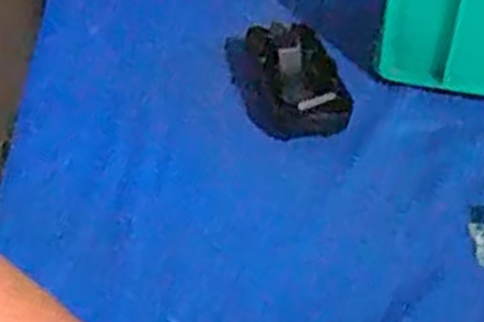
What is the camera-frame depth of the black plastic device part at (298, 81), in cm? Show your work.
Edge pixels: (296, 22), (296, 138)
Real size across the line of sight ≈ 7.8 cm
Size in pixels = 138 - 22 = 116 px
Focal length ≈ 860 px
Depth = focal length · real size / size in pixels = 860 · 7.8 / 116 = 57.8 cm
